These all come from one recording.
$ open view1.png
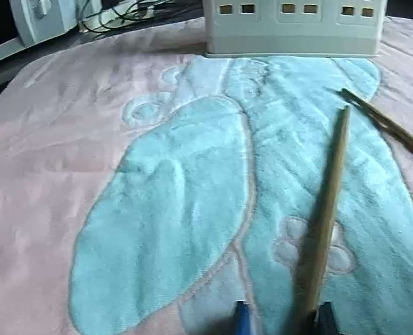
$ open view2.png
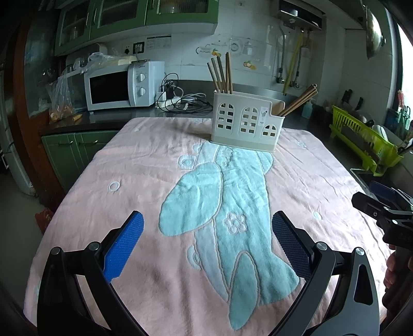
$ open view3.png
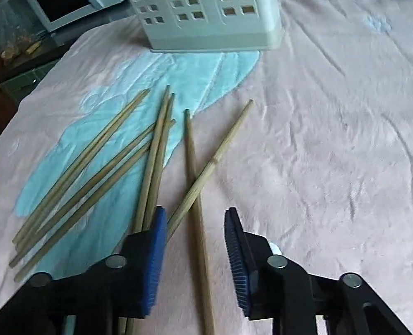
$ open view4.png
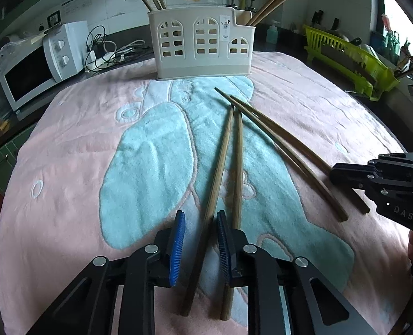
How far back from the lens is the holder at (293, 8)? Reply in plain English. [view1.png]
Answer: It's about 11.7 inches away.
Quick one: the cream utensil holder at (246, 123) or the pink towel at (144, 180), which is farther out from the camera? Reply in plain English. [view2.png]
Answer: The cream utensil holder is further away.
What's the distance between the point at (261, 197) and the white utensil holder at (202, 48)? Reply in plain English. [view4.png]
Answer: About 10.7 inches apart.
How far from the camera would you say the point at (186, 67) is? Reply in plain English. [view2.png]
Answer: 36.7 inches or so.
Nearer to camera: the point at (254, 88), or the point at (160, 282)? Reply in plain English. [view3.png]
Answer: The point at (160, 282) is nearer.
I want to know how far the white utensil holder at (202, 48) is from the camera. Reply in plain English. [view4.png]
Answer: That's 10.1 inches.
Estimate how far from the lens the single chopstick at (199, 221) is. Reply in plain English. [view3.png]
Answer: 7.0 inches from the camera.
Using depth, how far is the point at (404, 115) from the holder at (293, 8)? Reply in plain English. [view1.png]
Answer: Around 6.3 inches.
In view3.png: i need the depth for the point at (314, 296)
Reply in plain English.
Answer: The point at (314, 296) sits about 2.7 inches away.
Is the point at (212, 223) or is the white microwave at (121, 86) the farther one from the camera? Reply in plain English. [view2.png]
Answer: Farther: the white microwave at (121, 86)
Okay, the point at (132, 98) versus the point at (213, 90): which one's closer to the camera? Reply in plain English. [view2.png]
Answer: It's the point at (132, 98).
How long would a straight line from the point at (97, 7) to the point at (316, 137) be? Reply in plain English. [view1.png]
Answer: ~26.4 inches
